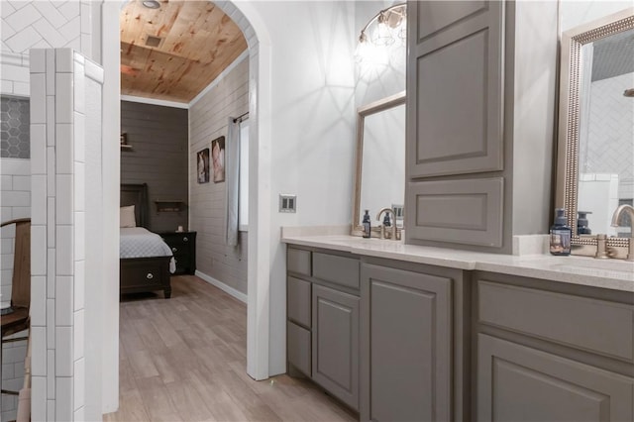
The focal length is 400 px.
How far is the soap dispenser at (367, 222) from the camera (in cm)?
257.8
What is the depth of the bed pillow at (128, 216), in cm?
612.1
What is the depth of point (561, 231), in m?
1.558
